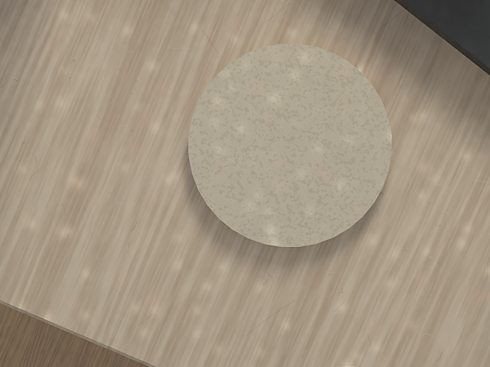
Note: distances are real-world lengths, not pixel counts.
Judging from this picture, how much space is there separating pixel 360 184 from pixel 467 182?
52mm

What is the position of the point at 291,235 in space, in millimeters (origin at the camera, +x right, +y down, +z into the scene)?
(22, 25, 427)

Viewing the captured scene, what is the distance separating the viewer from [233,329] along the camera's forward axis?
1.422 ft

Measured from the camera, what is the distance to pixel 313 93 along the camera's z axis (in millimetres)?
423

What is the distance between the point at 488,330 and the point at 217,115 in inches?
6.59

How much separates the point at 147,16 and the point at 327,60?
88 mm

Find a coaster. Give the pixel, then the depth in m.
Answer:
[289,145], 0.425 m

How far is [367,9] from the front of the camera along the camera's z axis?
0.425 m

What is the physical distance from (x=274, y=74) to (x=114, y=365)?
1027mm

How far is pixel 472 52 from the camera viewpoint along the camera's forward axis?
414mm

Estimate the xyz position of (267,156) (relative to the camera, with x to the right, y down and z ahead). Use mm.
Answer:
(11, -13, 425)

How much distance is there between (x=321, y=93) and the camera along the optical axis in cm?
42.3

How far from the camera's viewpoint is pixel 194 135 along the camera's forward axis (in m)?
0.425

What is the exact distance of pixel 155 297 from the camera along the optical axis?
1.421 feet

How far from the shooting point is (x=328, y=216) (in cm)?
42.6
